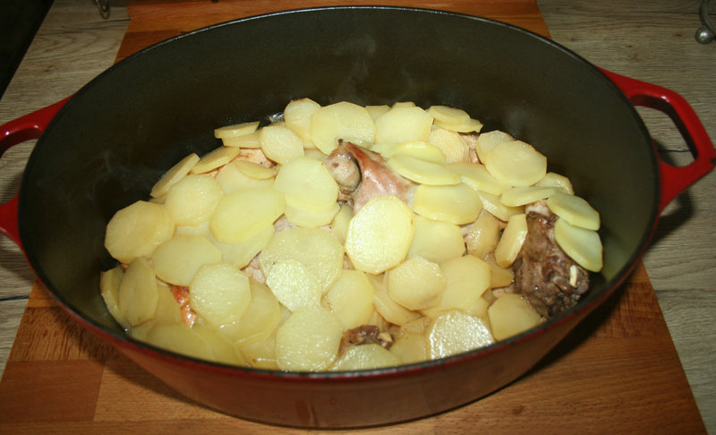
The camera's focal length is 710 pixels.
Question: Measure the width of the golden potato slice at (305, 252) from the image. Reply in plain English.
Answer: Just about 1.8 inches.

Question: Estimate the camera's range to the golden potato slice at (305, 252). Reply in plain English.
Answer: 16.5 inches from the camera.

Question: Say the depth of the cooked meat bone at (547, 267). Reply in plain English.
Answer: Close to 15.8 inches.

